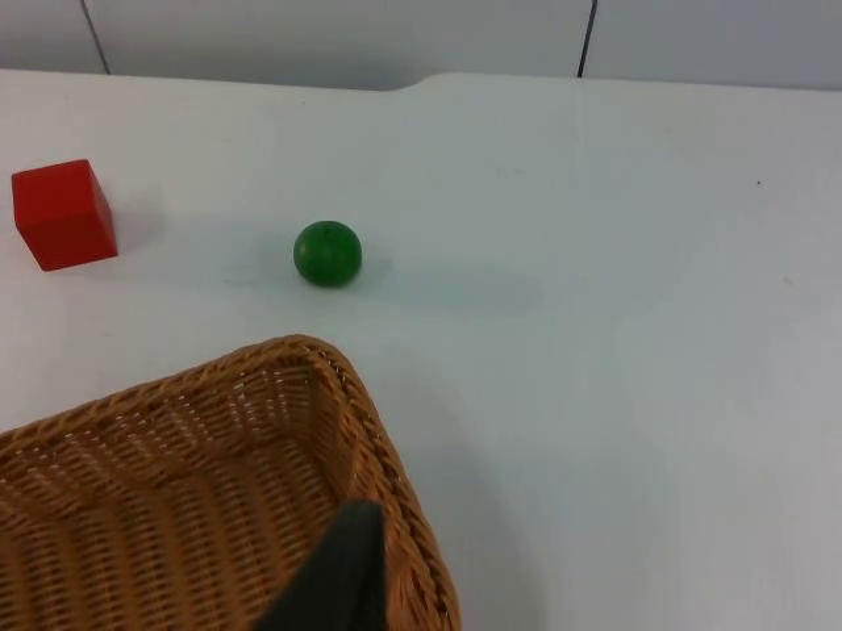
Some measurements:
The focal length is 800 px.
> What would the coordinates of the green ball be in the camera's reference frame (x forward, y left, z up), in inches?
20.3, 2.3, 2.2
